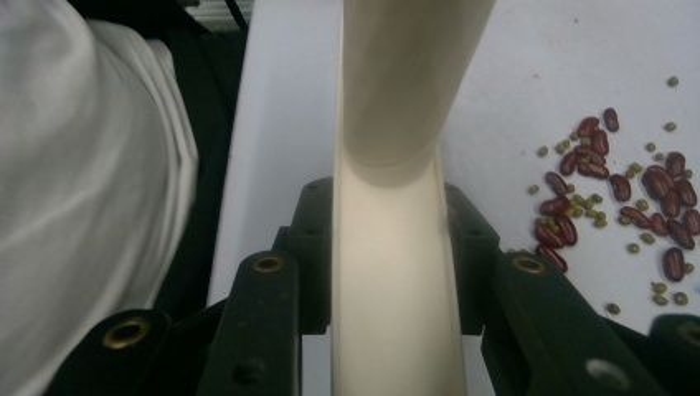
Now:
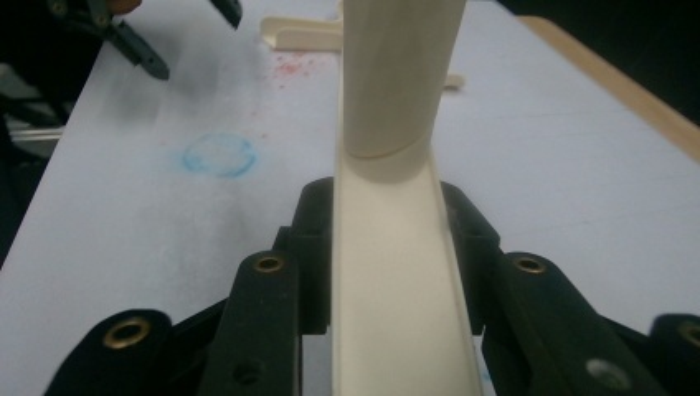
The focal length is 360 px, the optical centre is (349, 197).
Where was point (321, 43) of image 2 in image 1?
out of view
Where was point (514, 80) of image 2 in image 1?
out of view
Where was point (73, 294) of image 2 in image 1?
[296, 155]
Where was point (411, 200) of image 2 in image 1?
moved
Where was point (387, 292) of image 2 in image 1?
moved
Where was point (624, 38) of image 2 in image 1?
out of view
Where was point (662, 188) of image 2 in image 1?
out of view
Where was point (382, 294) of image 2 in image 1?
moved
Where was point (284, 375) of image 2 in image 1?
on the gripper
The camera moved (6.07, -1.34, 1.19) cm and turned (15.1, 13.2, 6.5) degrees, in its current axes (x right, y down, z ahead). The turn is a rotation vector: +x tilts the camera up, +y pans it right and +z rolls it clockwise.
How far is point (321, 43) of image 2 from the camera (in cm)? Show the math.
Same point in image 1: out of view, so can't triangulate
Depth by eye ≈ 35.7 cm
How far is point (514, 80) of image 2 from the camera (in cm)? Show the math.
Same point in image 1: out of view, so can't triangulate
Depth by eye ≈ 37.0 cm
